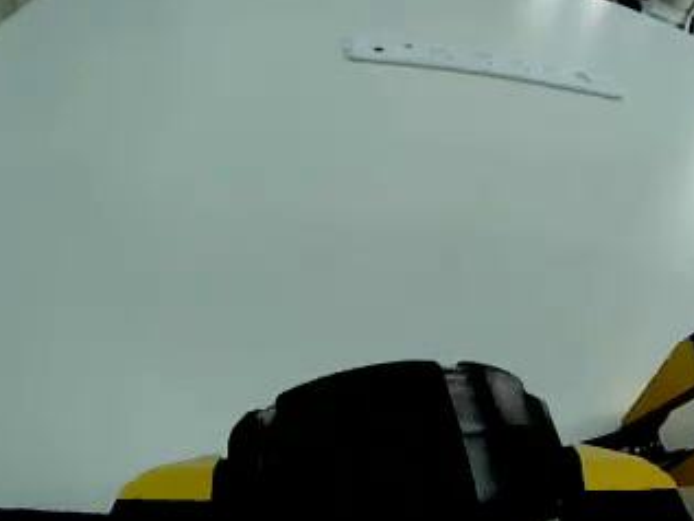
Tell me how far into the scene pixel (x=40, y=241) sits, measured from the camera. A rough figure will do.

8 inches

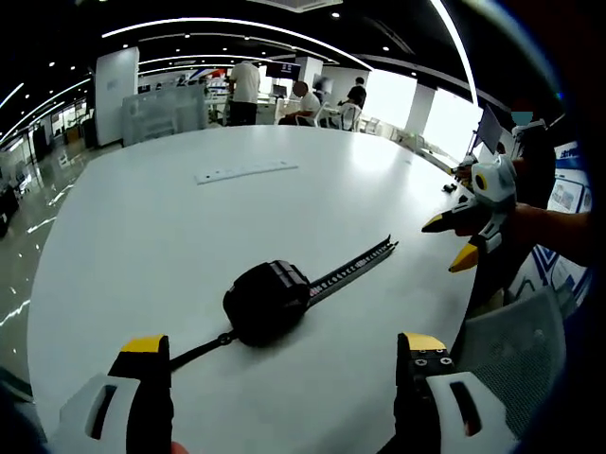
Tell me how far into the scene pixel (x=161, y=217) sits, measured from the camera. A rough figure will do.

12 inches

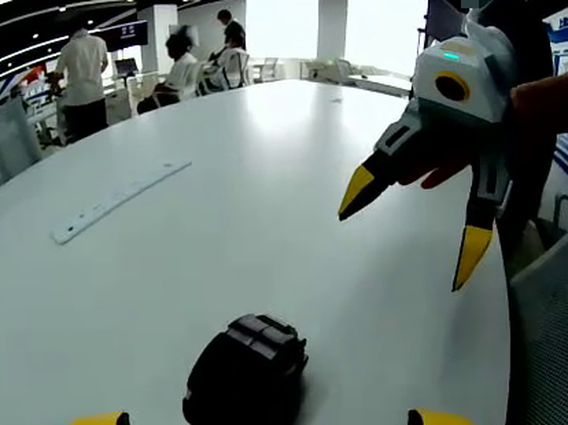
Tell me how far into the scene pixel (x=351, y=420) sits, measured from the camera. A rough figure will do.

7 inches

